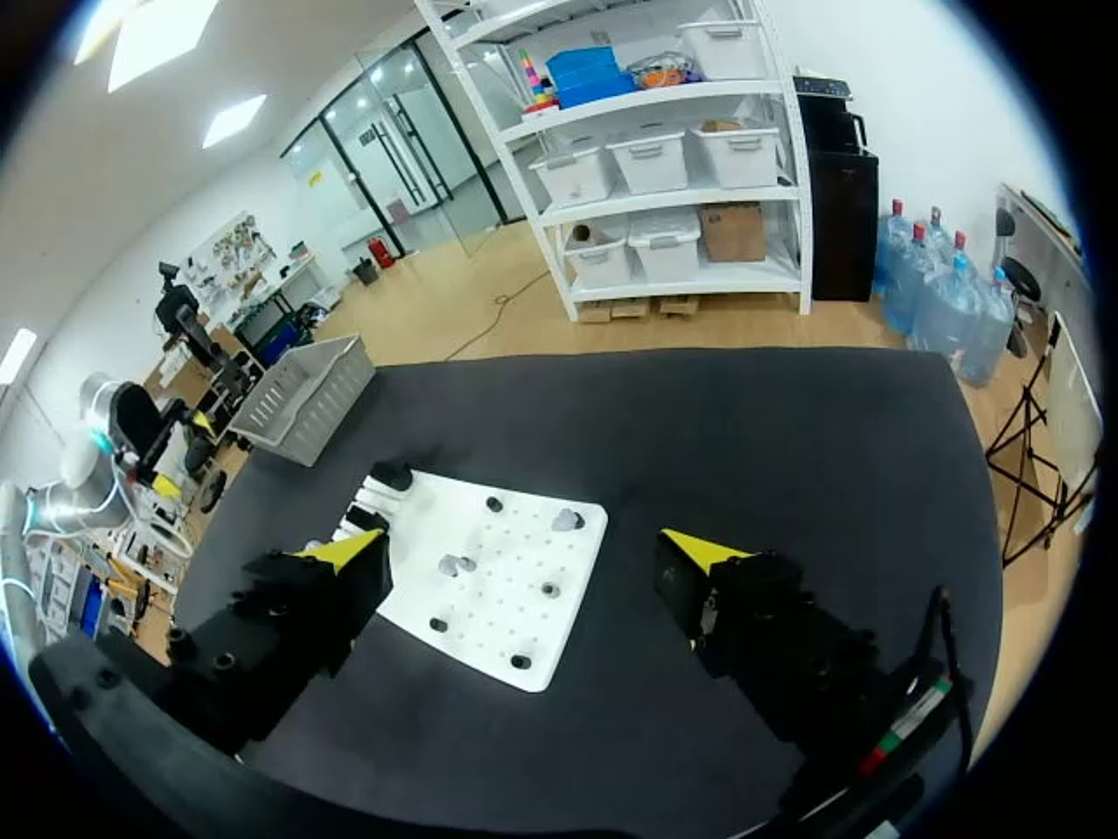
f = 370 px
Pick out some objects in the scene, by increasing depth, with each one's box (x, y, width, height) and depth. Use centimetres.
- white pegboard: [355, 472, 253, 220], 28.0 cm
- gray plastic basket: [229, 336, 147, 131], 68.9 cm
- white plastic storage bin: [692, 126, 87, 61], 89.0 cm
- white plastic storage bin: [606, 124, 82, 70], 107.4 cm
- white metal shelf: [540, 175, 260, 52], 108.2 cm
- white plastic storage bin: [529, 136, 86, 70], 124.0 cm
- white metal shelf: [571, 246, 231, 56], 128.0 cm
- brown cardboard box: [700, 203, 67, 59], 130.4 cm
- white plastic storage bin: [629, 208, 71, 75], 132.9 cm
- white plastic storage bin: [564, 222, 68, 66], 151.1 cm

